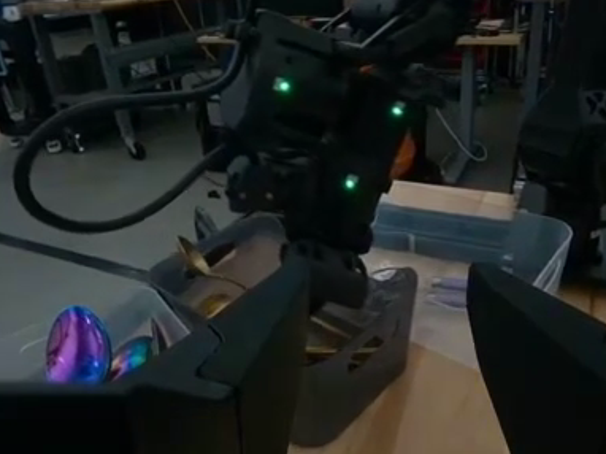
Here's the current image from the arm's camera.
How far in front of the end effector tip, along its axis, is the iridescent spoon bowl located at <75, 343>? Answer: roughly 20.7 centimetres
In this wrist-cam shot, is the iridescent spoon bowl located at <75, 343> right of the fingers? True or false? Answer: false
